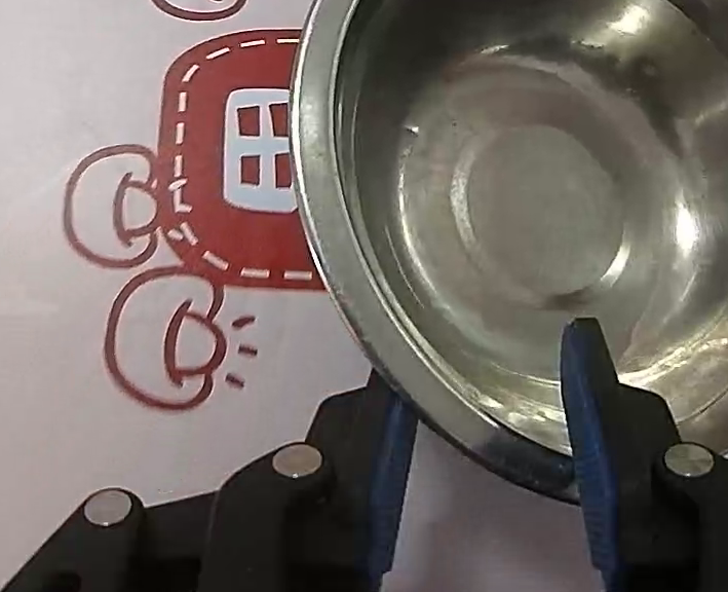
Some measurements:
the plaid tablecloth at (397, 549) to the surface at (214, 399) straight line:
No plaid tablecloth visible.
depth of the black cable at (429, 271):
No black cable visible.
the surface at (123, 380) depth estimate:
0.181 metres.
the printed tablecloth at (2, 63) camera depth:
0.187 metres.
distance from the surface at (180, 97) to the wide steel bowl at (569, 186):
0.129 metres.
